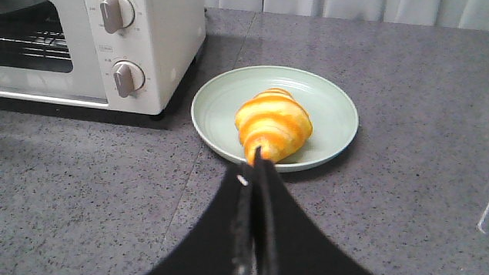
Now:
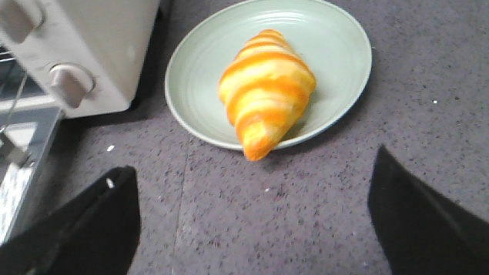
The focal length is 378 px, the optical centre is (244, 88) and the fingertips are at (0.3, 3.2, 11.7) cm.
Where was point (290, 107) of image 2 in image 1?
[290, 139]
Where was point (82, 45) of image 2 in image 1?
[149, 50]
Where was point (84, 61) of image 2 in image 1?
[144, 62]
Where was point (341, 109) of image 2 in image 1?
[327, 156]
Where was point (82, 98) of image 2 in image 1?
[129, 93]
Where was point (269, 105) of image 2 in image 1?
[275, 131]
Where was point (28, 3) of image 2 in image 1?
[127, 8]
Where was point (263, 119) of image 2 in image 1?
[269, 139]
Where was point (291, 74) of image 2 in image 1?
[296, 116]
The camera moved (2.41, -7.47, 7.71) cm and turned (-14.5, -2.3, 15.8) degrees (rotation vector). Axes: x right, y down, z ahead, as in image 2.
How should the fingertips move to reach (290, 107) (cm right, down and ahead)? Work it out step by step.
In image 1: (290, 139)
Lens distortion: small
Corrected for the turn = (290, 139) rotated by (14.5, 2.3, -15.8) degrees = (305, 27)
Parallax in y = 27 - 107 = -80 px
Pixels from centre = 27 - 88 = -61 px
Depth = (focal length · move down - pixels from centre · move ahead) / parallax = (378 · (-7.47) - (-61) · 7.71) / (-80) = (-2823.66 - (-470.31)) / (-80) = -2353.35 / (-80) = 29.4 cm
Right of the camera = (x - centre x) · depth / focal length = (290 - 244) · 29.4 / 378 = 3.6 cm
Down from the camera = (y - centre y) · depth / focal length = (107 - 88) · 29.4 / 378 = 1.5 cm
Offset = (right, down, depth) - fingertips = (3.6, 1.5, 29.4) - (0.3, 3.2, 11.7) = (3.3, -1.7, 17.7) cm
If I closed now, would that point be between the fingertips? no
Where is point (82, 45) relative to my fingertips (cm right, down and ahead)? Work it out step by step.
In image 1: (149, 50)
Lens distortion: small
Corrected for the turn = (149, 50) rotated by (14.5, 2.3, -15.8) degrees = (140, -22)
Parallax in y = -22 - 45 = -67 px
Pixels from centre = -22 - 88 = -110 px
Depth = (focal length · move down - pixels from centre · move ahead) / parallax = (378 · (-7.47) - (-110) · 7.71) / (-67) = (-2823.66 - (-848.1)) / (-67) = -1975.56 / (-67) = 29.5 cm
Right of the camera = (x - centre x) · depth / focal length = (82 - 244) · 29.5 / 378 = -12.6 cm
Down from the camera = (y - centre y) · depth / focal length = (45 - 88) · 29.5 / 378 = -3.4 cm
Offset = (right, down, depth) - fingertips = (-12.6, -3.4, 29.5) - (0.3, 3.2, 11.7) = (-12.9, -6.6, 17.8) cm
If I closed now, would that point be between the fingertips? no
